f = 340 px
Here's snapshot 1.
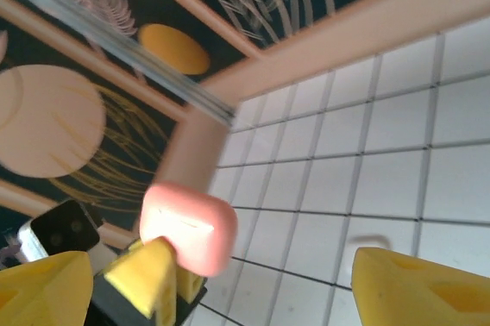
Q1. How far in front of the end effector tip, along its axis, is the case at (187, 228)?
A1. approximately 74 millimeters

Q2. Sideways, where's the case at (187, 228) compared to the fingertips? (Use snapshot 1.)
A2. 16 millimeters to the left

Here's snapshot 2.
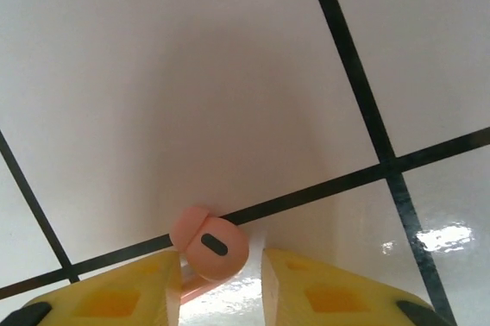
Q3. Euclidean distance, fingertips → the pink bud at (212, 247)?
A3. approximately 9 millimeters

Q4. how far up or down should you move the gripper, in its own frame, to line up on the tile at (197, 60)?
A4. 52 millimeters up

